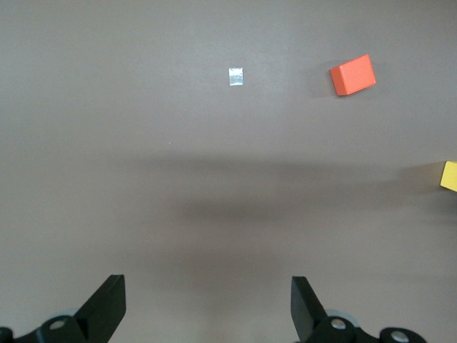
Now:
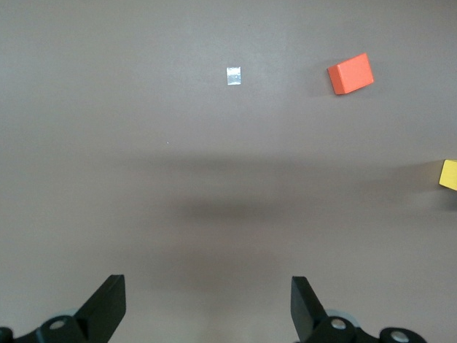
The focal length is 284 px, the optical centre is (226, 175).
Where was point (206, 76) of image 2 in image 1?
[208, 77]
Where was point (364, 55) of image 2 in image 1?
[366, 56]
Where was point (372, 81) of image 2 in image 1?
[373, 82]
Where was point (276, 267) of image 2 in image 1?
[277, 267]
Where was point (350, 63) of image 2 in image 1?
[353, 64]
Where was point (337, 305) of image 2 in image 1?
[337, 305]
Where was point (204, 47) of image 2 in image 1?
[206, 48]
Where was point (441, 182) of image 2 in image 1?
[442, 184]
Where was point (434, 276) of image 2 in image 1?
[435, 278]
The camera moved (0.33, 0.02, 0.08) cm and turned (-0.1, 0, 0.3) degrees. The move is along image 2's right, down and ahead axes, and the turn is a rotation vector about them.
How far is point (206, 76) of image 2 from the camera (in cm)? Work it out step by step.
Same point in image 1: (208, 77)
Lens distortion: small
Without the rotation = (208, 77) rotated by (0.1, 0, -0.3) degrees = (207, 77)
Disparity in x = 207 - 206 = 1 px, too small to triangulate
Estimated depth ~ 50.3 cm
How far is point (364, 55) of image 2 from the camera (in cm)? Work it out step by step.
Same point in image 1: (366, 56)
Lens distortion: small
Without the rotation = (366, 56) rotated by (0.1, 0, -0.3) degrees = (365, 55)
Disparity in x = 365 - 364 = 1 px, too small to triangulate
Estimated depth ~ 46.7 cm
